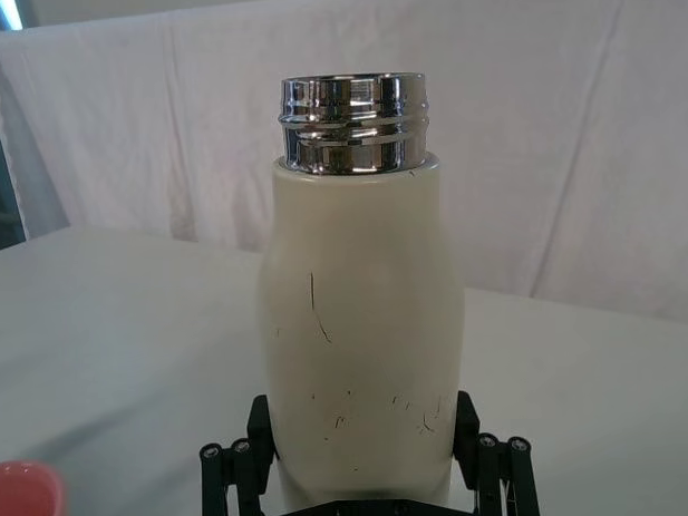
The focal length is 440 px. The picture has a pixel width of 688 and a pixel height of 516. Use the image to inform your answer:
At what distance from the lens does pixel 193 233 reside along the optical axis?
73.2 cm

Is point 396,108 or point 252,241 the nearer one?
point 396,108

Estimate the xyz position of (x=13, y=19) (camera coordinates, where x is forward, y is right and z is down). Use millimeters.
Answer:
(1102, -823, -596)

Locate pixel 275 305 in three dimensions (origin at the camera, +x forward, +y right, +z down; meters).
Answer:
(0.125, -0.019, 0.014)

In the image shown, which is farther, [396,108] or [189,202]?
[189,202]

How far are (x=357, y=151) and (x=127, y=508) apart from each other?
0.846 ft

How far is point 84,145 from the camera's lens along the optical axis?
76.0 cm

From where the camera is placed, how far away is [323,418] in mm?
132

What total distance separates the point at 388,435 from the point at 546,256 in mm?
407

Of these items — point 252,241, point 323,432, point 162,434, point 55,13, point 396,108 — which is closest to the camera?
point 396,108

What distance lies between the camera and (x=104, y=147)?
74.1 cm

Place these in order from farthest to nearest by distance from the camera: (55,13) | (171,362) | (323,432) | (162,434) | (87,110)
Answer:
(55,13), (87,110), (171,362), (162,434), (323,432)

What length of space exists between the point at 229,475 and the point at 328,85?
0.418ft

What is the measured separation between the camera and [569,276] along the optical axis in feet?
1.560

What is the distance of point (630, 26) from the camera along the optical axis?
15.14 inches

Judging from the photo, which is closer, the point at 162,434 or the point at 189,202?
the point at 162,434

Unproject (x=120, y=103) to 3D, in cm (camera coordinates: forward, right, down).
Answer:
(69.2, -35.1, -24.4)

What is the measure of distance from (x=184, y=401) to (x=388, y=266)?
279 millimetres

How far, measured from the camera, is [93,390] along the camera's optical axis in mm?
349

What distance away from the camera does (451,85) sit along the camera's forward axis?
18.27 inches

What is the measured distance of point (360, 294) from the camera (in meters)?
0.113

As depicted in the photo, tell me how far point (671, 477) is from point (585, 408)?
62mm

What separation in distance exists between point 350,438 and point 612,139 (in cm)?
41.7
